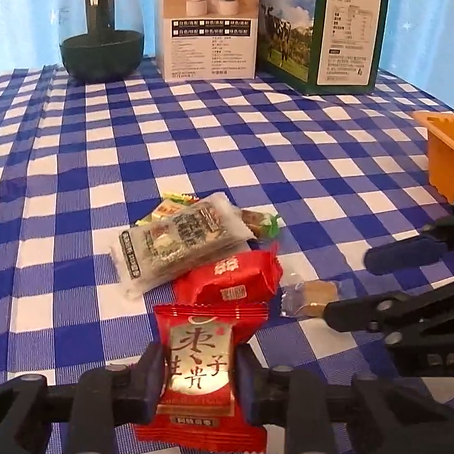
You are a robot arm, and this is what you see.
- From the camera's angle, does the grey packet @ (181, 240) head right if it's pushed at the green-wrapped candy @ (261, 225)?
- yes
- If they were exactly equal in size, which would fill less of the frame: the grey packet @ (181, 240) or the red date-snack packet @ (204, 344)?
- the grey packet
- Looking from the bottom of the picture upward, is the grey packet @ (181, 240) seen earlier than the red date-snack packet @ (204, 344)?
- no
